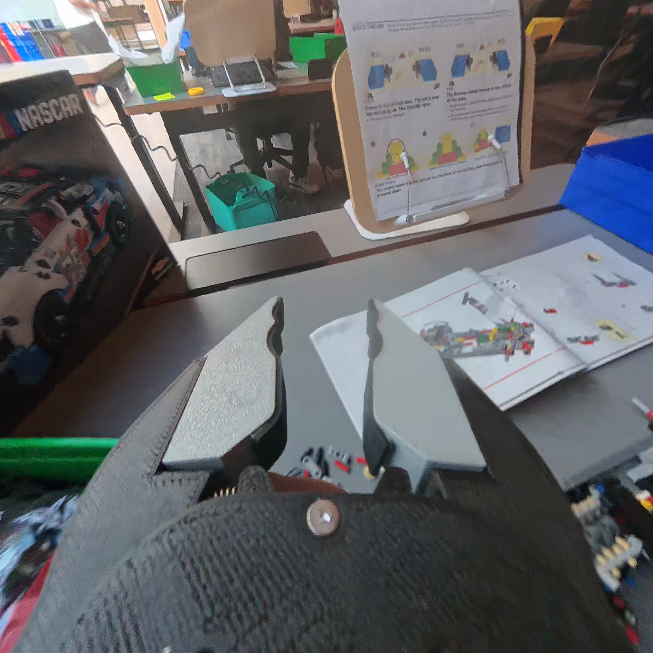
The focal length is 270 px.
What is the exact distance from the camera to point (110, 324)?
396 mm

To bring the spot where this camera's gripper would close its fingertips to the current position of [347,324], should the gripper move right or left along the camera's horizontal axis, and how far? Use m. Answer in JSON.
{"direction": "right", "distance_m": 0.030}

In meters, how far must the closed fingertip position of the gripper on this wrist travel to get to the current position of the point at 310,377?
0.203

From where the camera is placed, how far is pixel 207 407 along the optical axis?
2.96 inches

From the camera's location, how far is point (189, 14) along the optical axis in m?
1.033

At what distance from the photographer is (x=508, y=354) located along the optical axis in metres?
0.322

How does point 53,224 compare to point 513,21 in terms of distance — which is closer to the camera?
point 53,224

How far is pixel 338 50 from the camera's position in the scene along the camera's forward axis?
1.492m

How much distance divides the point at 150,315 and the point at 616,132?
4.245ft

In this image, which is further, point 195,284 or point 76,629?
point 195,284

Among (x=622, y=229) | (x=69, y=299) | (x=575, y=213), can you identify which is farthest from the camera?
(x=575, y=213)

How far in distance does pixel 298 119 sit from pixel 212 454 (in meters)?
1.788

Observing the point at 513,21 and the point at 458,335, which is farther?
the point at 513,21

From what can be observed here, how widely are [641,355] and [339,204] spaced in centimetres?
190.5

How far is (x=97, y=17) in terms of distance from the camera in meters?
1.646

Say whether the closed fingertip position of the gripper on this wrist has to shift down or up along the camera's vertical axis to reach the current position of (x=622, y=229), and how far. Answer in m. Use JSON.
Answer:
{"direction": "up", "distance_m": 0.155}

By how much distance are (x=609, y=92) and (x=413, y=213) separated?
14.031ft

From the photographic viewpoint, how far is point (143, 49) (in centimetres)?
332.8

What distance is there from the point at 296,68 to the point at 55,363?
1.875 meters

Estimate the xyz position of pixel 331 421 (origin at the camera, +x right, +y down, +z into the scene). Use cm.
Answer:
(0.5, 10.5, 30.3)

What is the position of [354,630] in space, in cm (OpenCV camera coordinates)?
(0.4, 4.2, 3.8)

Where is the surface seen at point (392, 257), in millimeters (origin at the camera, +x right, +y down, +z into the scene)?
(116, -120, 481)

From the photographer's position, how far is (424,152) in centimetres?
41.1

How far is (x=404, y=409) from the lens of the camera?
0.246 ft

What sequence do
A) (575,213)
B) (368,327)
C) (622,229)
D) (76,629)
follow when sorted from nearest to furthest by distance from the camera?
(76,629)
(368,327)
(622,229)
(575,213)

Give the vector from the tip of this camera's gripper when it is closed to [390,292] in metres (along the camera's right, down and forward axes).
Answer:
(0.100, -0.038, 0.275)

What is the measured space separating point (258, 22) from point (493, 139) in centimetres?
128.9
